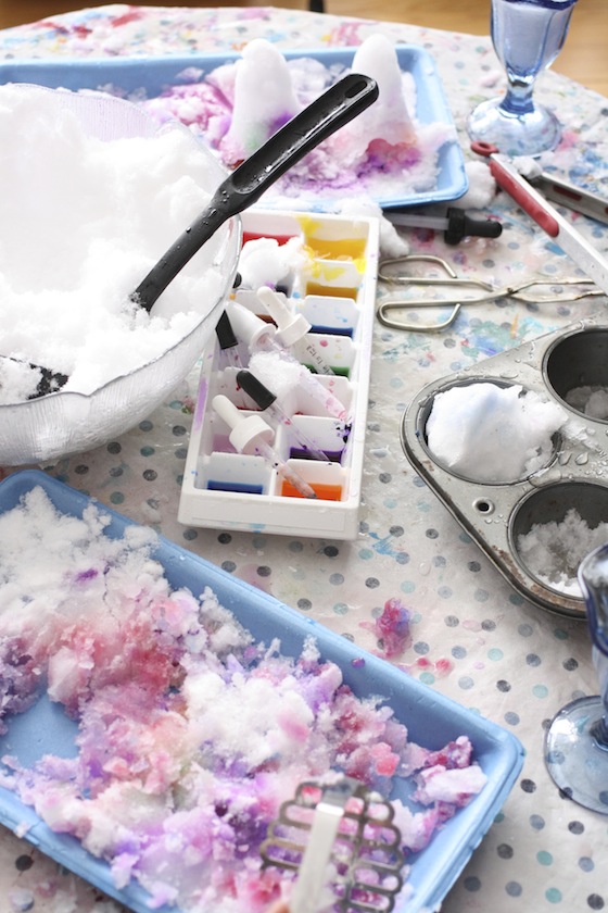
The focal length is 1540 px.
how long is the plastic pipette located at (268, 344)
114 mm

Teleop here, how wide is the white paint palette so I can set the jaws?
116 mm

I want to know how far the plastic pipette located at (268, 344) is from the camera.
1074 mm

